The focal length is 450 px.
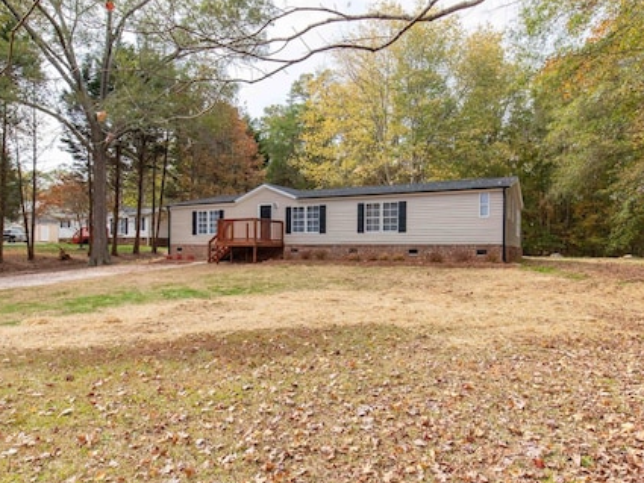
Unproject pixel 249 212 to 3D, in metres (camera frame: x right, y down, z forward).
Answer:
(-3.39, -1.34, 20.96)

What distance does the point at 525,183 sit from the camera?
2769 cm

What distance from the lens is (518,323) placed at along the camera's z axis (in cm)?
658

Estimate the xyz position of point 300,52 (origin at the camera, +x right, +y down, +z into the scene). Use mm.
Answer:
(-163, -1474, 3494)

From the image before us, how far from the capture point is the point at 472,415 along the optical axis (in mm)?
3551

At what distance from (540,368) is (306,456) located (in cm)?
278

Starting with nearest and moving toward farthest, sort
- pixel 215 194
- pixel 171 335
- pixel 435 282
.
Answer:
pixel 171 335
pixel 435 282
pixel 215 194

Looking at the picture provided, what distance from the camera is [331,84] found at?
2437cm

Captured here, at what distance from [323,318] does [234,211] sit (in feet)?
49.1

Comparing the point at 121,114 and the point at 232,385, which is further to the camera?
the point at 121,114

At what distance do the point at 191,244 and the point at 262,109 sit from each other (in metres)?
18.9

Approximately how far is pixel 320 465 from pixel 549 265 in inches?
624

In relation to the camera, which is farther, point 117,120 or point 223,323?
point 117,120

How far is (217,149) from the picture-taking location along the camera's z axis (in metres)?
28.6

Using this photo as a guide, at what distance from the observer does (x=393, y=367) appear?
4.75 meters

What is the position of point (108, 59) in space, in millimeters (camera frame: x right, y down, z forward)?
(-8559, -7287, 18137)

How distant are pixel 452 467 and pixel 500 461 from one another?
1.10 feet

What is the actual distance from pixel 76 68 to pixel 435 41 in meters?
16.4

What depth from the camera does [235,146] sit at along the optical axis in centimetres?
3017

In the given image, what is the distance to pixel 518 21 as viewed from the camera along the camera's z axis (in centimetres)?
1023

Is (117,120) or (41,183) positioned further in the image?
(41,183)

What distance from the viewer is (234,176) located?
30371mm

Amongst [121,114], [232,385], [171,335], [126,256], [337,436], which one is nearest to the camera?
[337,436]
